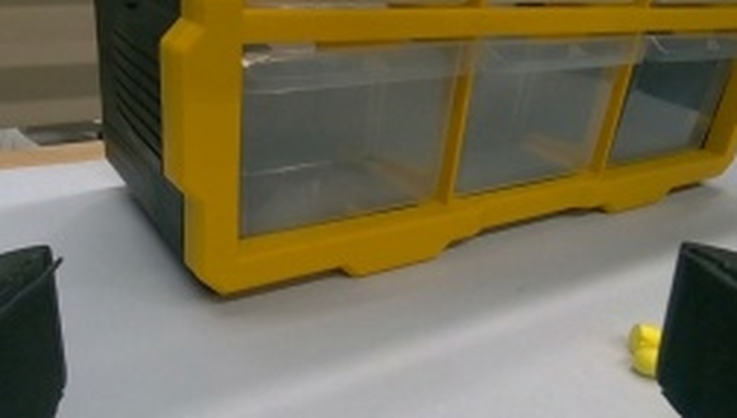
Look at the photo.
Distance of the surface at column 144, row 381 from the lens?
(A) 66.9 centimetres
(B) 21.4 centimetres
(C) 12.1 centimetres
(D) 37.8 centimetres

B

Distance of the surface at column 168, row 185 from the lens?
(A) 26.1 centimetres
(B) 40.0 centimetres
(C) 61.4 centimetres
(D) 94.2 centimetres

A

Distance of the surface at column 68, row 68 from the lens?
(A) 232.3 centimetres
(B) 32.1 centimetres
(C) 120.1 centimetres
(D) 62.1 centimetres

C

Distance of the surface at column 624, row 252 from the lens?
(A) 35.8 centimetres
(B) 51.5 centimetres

A

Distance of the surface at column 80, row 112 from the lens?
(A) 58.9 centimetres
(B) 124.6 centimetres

B

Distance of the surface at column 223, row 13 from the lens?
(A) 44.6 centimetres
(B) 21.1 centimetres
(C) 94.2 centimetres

B

